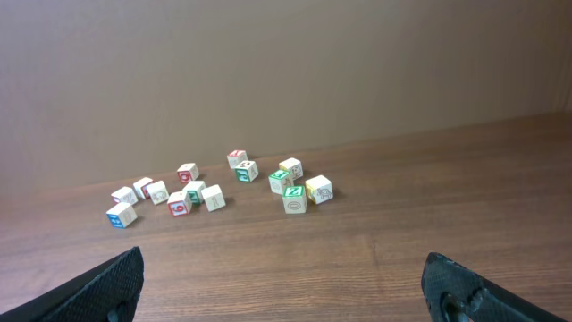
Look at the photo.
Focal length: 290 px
Fingertips: closer than 30 in to the mostly plain white cube seen at (x=213, y=196)? Write 1 for yes and 0 for no. -> 1
